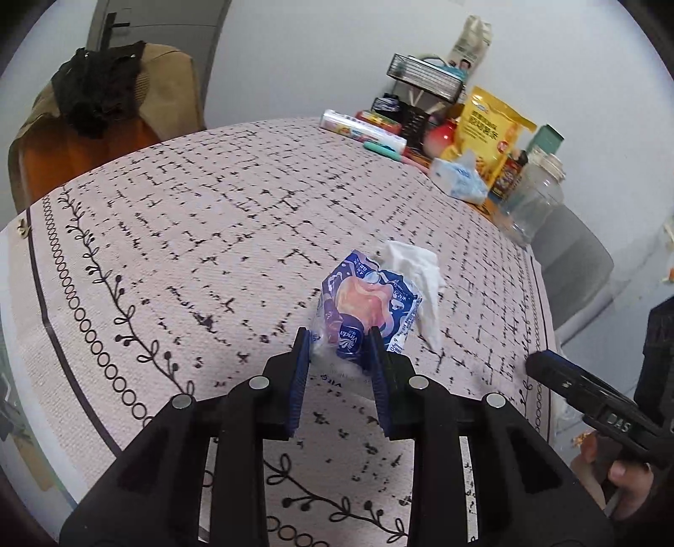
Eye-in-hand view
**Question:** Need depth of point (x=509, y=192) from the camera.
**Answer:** 47.4 cm

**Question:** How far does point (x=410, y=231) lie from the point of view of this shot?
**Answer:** 33.3 cm

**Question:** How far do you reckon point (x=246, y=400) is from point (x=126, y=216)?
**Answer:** 23.5 cm

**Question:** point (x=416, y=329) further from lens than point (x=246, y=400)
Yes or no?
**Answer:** yes

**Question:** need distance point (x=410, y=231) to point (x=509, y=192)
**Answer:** 34.7 cm

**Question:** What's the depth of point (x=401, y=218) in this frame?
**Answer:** 34.7 cm

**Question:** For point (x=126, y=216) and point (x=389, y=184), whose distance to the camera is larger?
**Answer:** point (x=389, y=184)

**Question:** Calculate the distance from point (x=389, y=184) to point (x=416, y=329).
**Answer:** 28.5 cm

